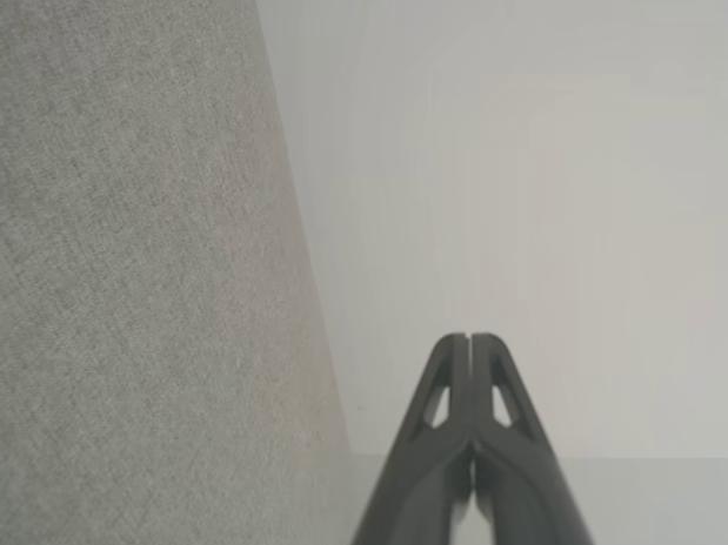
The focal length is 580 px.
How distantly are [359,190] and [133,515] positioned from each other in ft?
1.01

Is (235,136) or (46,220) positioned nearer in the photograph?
(46,220)

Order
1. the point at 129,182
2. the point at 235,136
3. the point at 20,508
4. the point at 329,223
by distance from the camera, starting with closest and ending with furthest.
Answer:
1. the point at 20,508
2. the point at 129,182
3. the point at 235,136
4. the point at 329,223

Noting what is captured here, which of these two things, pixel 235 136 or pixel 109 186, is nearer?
pixel 109 186

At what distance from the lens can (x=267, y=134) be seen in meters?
0.38

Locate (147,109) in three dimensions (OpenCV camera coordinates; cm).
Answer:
(-8.0, -6.1, 23.9)

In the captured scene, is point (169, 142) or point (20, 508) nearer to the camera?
point (20, 508)

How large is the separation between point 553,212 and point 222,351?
276 mm

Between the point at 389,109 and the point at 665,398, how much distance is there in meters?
0.37

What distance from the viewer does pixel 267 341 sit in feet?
1.17

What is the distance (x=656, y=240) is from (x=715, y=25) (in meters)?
0.16

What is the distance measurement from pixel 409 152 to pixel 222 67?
0.17 meters

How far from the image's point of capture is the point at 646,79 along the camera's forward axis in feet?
1.25

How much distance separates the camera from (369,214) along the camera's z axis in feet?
1.58

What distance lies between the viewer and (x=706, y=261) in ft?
1.40

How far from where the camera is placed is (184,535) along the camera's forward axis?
0.25m

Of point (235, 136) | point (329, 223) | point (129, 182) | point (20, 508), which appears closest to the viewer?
point (20, 508)

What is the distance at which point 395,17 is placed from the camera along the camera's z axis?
406 millimetres

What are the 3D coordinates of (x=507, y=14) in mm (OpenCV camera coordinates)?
(97, -176, 387)

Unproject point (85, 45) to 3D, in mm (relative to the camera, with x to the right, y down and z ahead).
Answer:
(-87, -73, 205)

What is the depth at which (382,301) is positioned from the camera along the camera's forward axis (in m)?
0.53

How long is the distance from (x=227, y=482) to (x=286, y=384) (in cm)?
10.3

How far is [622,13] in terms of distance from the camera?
367mm
